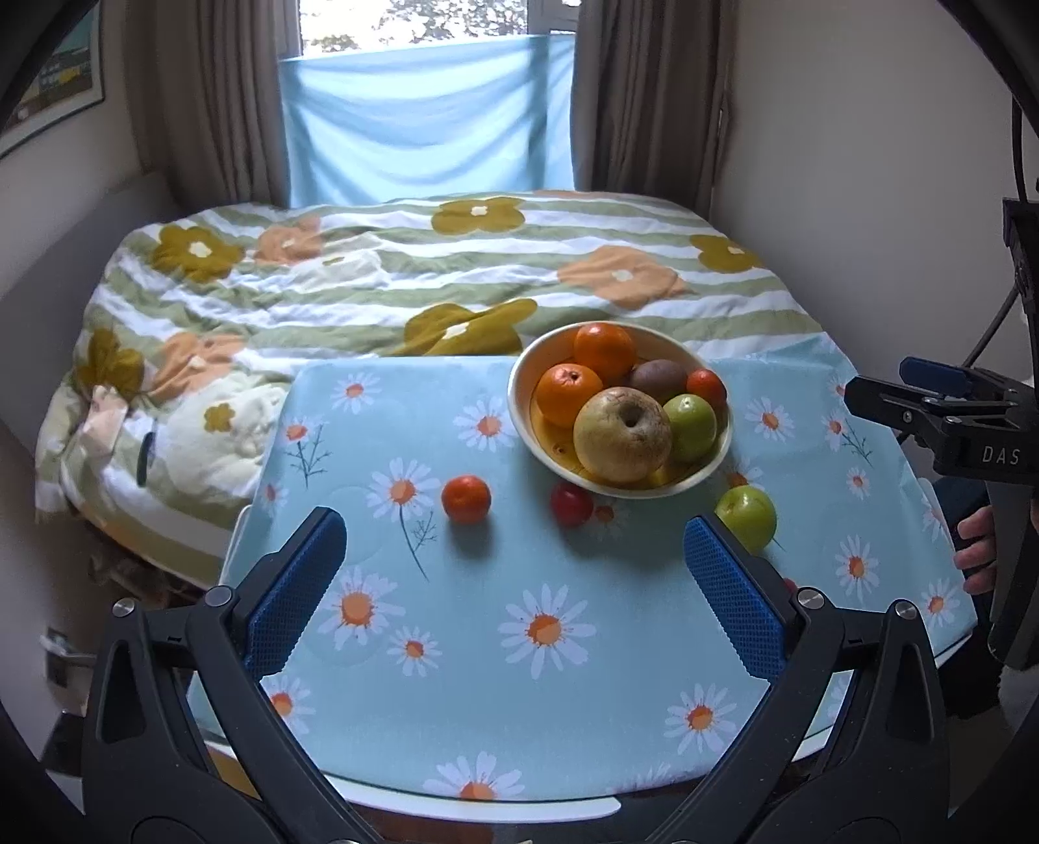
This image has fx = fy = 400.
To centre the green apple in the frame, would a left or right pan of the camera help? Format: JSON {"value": "right"}
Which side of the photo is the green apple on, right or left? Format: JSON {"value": "right"}
